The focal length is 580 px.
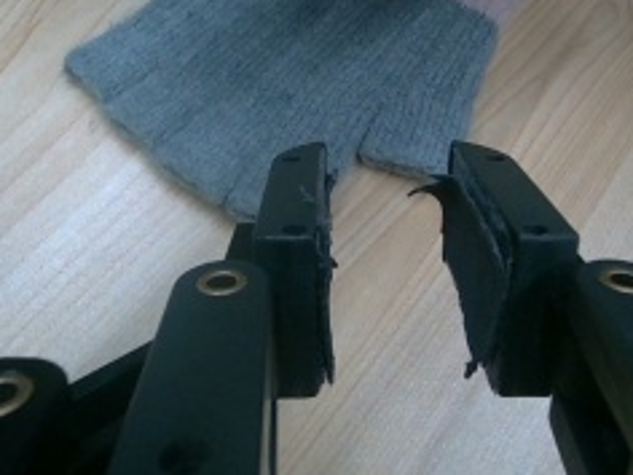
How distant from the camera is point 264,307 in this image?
0.235 feet

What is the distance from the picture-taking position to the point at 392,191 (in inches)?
6.92

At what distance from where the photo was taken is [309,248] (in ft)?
0.27

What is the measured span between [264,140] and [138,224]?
43 mm

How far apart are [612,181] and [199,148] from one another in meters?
0.13

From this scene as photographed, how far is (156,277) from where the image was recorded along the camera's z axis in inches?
6.25

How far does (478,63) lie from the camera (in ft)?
0.62

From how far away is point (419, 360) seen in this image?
157mm

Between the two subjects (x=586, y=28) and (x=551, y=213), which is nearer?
(x=551, y=213)

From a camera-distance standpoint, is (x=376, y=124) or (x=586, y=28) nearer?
(x=376, y=124)

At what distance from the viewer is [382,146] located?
0.17 metres

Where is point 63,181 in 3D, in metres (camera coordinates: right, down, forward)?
(-0.071, -0.016, 0.167)

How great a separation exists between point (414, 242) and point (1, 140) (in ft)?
0.40

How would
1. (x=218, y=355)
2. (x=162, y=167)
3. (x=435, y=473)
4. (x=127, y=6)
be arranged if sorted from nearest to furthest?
(x=218, y=355) < (x=435, y=473) < (x=162, y=167) < (x=127, y=6)

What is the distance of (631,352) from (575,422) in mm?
18

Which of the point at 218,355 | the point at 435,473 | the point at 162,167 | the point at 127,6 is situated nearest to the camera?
the point at 218,355

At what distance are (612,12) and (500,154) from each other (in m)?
0.16

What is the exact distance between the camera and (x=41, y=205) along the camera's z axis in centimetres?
16.4

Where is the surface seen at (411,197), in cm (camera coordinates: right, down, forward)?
(2.9, -1.2, 17.6)

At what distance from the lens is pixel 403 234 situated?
0.17 metres

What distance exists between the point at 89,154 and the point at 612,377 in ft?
0.50

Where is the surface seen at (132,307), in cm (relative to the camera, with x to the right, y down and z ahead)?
(-4.7, 1.8, 15.5)

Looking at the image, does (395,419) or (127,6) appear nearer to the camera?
(395,419)
